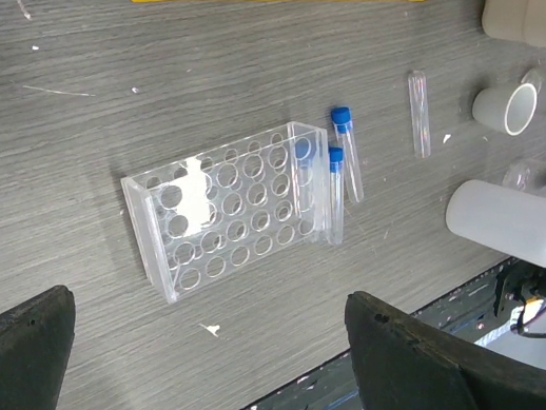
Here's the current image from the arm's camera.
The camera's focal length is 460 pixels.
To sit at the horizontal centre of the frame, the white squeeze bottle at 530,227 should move left.
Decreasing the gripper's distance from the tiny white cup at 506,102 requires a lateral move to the right.
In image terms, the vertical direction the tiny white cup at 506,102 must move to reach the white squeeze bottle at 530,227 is down.
